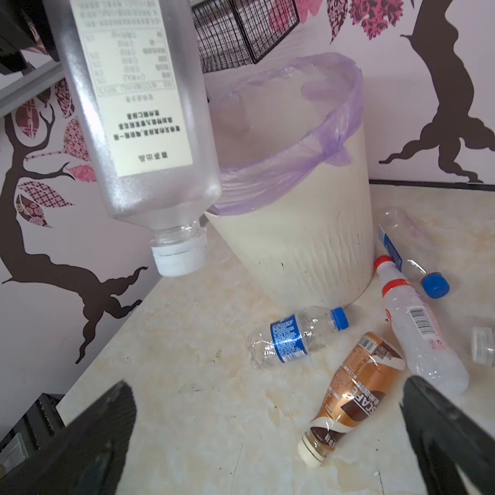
1. Between the red-capped white bottle at 418,338 and the image centre, which has the larger pixel x-coordinate, the centre or the object?
The object.
2. After releasing the blue-capped bottle at 294,336, which way in the camera image should the wrist move to get to the red-capped white bottle at 418,338, right or left?
Right.
3. If you push the brown bottle at 354,390 toward the centre of the photo, on which side of it are you, right or left?
Right.
